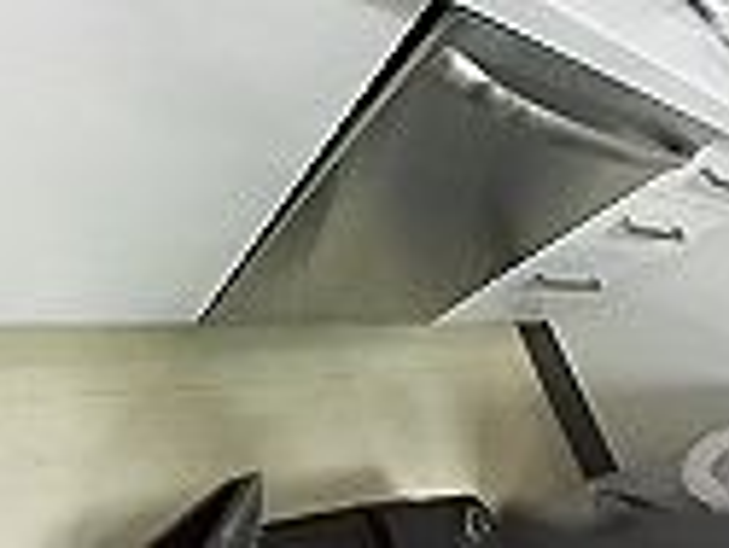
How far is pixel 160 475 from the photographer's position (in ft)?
3.054

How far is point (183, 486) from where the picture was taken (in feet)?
3.090

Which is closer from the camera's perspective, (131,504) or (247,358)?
(131,504)

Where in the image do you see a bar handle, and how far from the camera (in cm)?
(551, 119), 59.1 cm

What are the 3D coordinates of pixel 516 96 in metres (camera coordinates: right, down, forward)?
(0.157, -0.186, 0.561)

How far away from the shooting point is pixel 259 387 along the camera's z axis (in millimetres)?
1128

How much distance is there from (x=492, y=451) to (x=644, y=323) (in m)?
0.521

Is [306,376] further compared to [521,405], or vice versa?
[521,405]

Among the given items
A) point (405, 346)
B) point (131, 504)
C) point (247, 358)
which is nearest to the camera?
point (131, 504)

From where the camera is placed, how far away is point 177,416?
3.275 ft

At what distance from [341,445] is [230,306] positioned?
0.421 meters

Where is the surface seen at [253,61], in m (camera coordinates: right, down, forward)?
(-0.109, -0.209, 0.513)

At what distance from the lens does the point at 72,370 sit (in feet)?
3.067

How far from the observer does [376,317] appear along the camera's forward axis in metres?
1.258

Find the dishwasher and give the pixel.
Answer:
(463,189)

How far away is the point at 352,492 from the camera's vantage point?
3.719ft

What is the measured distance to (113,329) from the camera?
1016mm

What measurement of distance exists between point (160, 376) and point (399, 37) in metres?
0.787

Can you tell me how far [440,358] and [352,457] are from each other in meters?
0.429
